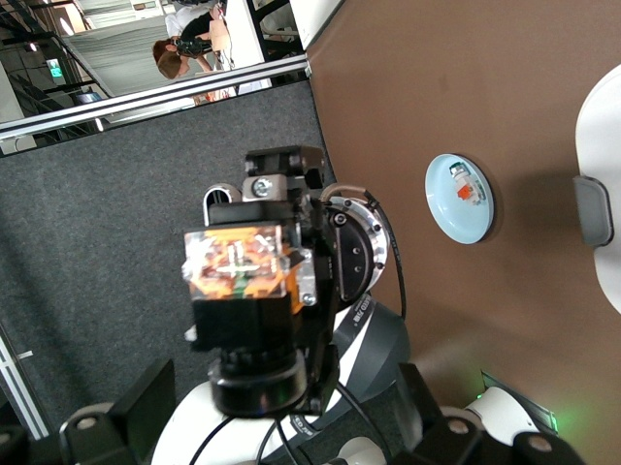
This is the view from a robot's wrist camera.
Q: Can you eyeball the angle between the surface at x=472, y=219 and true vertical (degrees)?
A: 89
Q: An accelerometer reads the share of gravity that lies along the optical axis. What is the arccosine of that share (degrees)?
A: 76
